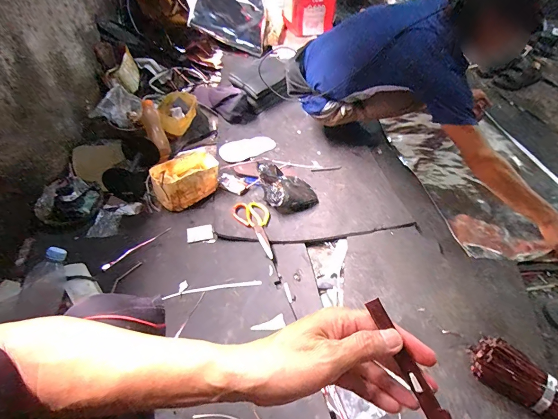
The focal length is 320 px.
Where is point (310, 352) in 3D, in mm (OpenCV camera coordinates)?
(24, 108, 244)

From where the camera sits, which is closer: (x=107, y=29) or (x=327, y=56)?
(x=327, y=56)

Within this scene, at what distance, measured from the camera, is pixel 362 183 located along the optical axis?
1.130 metres

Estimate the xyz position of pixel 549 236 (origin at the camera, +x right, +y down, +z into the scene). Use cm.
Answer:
(73.2, 7.3, 87.7)

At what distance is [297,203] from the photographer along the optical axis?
101.0 cm

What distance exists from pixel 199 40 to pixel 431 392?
1819 millimetres

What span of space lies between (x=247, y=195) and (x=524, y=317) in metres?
0.807

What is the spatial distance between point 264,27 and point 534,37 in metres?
1.467

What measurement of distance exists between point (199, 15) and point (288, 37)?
52.4cm

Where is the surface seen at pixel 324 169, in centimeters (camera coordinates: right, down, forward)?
(16.8, -14.7, 119.9)

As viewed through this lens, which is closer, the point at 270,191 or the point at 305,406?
the point at 305,406

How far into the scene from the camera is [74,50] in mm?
1246

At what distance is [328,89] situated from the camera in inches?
43.85

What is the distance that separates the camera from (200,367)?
0.254 meters

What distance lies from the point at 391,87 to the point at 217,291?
0.840m

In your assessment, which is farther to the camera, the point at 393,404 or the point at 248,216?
the point at 248,216

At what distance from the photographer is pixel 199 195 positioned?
100.9 centimetres

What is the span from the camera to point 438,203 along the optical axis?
3.376 feet

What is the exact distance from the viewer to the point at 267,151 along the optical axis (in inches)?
49.43

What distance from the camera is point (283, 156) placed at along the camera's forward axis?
1263mm

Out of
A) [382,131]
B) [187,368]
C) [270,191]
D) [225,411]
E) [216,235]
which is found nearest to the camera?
[187,368]

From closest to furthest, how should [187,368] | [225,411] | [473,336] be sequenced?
[187,368]
[225,411]
[473,336]

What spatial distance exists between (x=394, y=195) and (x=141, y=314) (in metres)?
0.883
